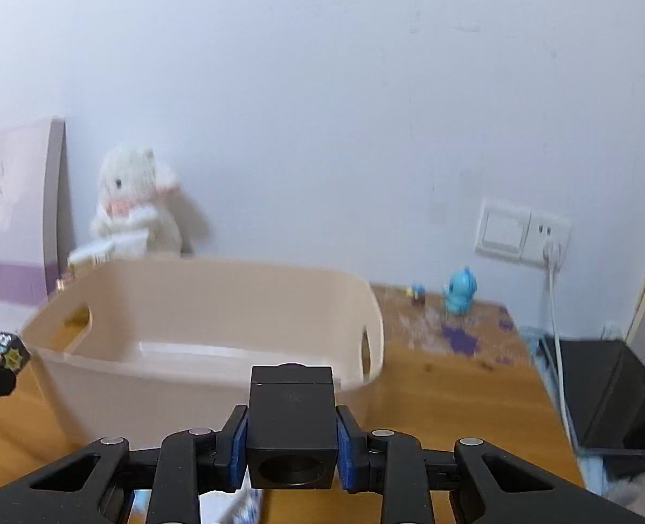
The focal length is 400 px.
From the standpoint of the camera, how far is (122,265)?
1.352ft

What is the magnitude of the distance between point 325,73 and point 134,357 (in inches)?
19.40

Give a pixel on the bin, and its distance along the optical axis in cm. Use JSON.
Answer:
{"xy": [209, 333], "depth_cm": 44.4}

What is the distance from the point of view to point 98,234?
58.6 cm

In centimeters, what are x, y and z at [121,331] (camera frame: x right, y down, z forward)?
(-23.6, 7.6, 43.0)

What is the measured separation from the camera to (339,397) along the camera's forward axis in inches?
9.52

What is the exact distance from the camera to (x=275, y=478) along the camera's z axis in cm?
11.5

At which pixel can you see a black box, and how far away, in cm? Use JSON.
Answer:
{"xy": [619, 397], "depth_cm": 48.7}

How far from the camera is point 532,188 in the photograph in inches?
23.70

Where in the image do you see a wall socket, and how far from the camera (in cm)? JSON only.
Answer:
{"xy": [518, 232], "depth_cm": 62.5}

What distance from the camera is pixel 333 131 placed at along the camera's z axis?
24.38 inches

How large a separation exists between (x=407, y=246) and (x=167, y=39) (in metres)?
0.55

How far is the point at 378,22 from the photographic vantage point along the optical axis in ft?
1.80

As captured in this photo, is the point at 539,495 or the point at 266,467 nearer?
the point at 539,495

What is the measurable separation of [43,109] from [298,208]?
577 mm

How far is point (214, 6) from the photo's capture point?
22.24 inches

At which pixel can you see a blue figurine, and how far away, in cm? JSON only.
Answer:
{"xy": [459, 298], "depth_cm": 60.9}

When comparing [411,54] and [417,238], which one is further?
[417,238]

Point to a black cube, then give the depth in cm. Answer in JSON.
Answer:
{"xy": [290, 429], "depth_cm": 11.6}

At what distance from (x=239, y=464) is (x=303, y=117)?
0.60 metres

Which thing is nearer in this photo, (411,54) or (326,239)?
(411,54)

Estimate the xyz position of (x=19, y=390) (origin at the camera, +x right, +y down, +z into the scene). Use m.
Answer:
(-0.341, 0.132, 0.345)
